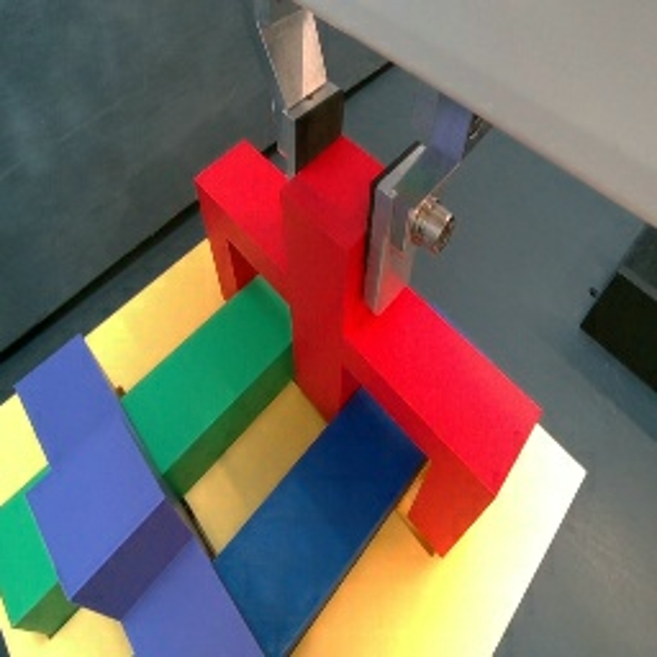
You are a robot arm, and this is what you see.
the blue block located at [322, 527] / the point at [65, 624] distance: 12 centimetres.
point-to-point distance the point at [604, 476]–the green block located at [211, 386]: 24 centimetres.
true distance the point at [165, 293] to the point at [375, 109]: 27 centimetres.
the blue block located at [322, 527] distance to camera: 16 centimetres.
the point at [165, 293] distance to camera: 24 centimetres.
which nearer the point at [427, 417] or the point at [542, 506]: The point at [427, 417].
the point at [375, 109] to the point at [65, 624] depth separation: 24 centimetres.
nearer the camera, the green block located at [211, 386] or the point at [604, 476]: The green block located at [211, 386].
